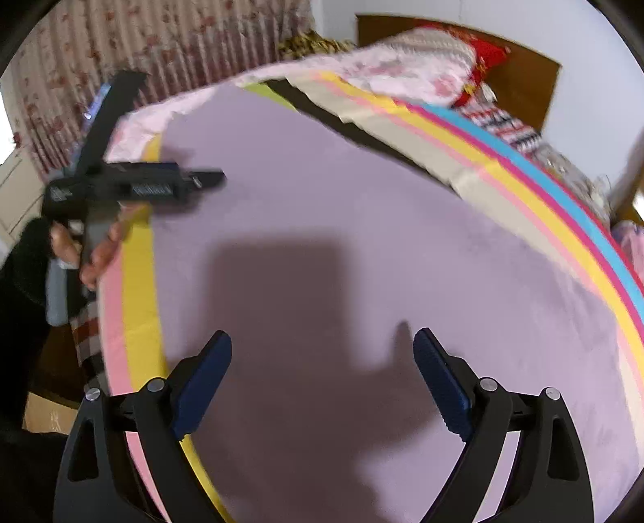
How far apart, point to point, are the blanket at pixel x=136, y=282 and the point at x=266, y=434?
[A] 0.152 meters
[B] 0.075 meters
A

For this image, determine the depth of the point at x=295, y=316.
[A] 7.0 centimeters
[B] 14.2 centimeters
B

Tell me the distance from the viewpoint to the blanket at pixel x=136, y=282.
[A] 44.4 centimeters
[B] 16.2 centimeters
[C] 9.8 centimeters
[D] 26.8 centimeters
B

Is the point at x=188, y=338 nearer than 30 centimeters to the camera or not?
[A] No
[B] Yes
B

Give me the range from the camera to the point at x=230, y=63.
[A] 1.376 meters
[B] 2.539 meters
A

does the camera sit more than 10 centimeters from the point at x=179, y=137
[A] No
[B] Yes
B

